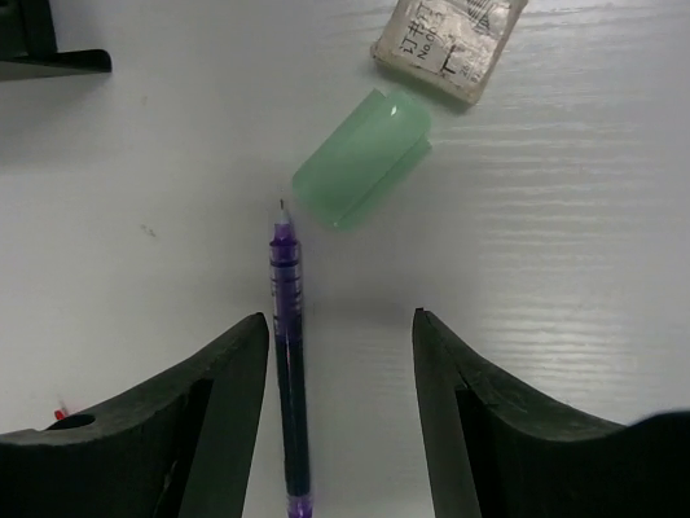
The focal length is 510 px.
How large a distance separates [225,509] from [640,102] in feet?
0.506

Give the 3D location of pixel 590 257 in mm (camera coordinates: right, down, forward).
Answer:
(79, -1, 162)

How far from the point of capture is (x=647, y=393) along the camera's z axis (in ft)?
0.566

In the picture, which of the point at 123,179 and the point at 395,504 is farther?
the point at 395,504

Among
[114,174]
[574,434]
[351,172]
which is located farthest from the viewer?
[114,174]

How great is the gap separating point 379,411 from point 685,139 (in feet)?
0.438

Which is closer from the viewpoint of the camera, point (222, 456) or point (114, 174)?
point (222, 456)

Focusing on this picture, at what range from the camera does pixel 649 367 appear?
0.170m

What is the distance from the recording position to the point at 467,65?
137 millimetres

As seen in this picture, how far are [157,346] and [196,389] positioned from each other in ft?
0.364

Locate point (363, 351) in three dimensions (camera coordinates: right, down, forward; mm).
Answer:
(6, 33, 182)

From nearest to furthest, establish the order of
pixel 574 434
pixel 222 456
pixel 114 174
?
pixel 574 434 < pixel 222 456 < pixel 114 174

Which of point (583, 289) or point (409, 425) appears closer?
point (583, 289)

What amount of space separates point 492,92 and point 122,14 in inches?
4.62

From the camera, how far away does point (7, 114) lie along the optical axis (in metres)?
0.174

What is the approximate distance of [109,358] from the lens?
0.197 meters

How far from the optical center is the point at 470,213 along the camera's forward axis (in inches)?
6.44

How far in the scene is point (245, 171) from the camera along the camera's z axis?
0.169m

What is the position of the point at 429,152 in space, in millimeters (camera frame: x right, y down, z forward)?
(26, -33, 159)

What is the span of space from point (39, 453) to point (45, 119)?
16.1 cm

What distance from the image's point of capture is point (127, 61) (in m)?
0.164

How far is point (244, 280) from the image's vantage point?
0.592 feet

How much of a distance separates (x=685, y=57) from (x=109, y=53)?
17.5cm
